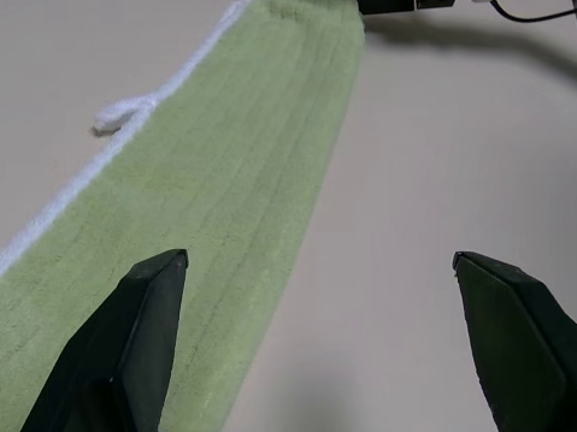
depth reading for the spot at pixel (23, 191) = 235 mm
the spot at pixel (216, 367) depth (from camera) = 185 mm
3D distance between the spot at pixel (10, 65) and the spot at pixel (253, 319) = 245 mm
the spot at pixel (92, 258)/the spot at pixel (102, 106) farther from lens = the spot at pixel (102, 106)
